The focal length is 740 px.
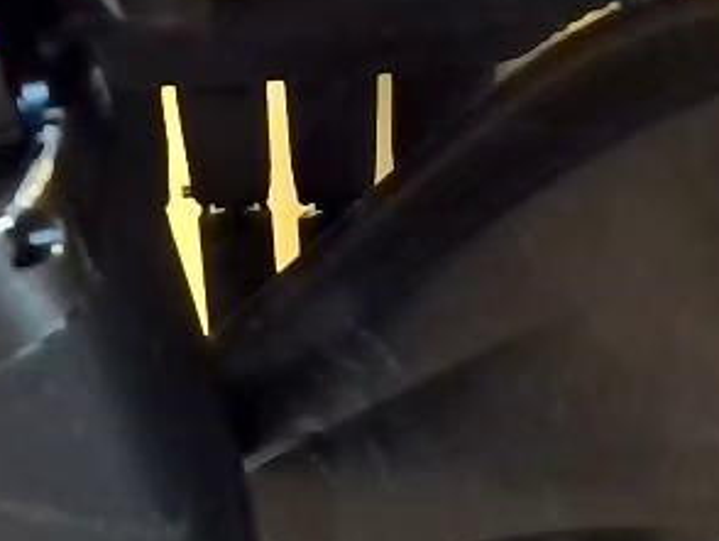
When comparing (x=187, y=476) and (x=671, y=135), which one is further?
(x=671, y=135)

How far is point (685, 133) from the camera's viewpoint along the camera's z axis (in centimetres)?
9.5

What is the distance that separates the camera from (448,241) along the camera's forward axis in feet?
0.306

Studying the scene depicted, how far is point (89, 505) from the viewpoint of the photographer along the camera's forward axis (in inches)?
2.41

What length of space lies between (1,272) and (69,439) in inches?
0.62

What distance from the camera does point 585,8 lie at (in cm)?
6.5

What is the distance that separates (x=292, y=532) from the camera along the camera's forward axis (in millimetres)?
101

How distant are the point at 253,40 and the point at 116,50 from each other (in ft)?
0.037

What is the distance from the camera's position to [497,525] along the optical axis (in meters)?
0.103

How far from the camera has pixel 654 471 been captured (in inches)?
4.07

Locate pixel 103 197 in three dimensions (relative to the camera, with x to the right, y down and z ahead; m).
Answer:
(-0.021, -0.006, 0.058)

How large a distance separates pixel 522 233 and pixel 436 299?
1.3cm

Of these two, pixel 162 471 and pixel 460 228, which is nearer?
pixel 162 471

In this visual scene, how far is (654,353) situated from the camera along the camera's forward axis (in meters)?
0.100

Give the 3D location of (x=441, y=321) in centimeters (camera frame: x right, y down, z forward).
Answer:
(1.0, 0.7, 9.6)

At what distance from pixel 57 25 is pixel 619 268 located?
7.2 cm

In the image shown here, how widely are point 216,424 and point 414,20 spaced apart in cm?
4.2

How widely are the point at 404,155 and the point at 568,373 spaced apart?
1.37 inches

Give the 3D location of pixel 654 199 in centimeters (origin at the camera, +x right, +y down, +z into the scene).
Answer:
(3.5, -0.8, 9.6)

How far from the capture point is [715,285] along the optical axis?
0.099 m

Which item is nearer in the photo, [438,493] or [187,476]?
[187,476]
